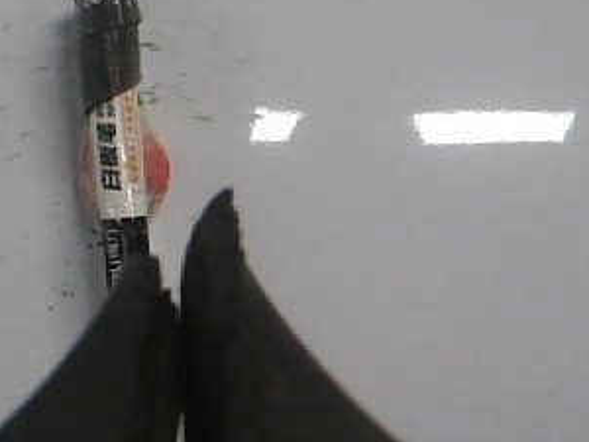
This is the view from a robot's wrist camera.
> How far back from the lens is pixel (519, 421) in cm? Just the number.
34.5
> Can you tell how far pixel (397, 201) is from the camera in cm? Just the number.
33.9
> Point to a black marker, then give the depth in cm. (Use "NOT_FOUND" if it's out of view.)
(114, 116), 29.7 cm
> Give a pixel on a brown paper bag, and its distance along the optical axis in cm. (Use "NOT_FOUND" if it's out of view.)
NOT_FOUND
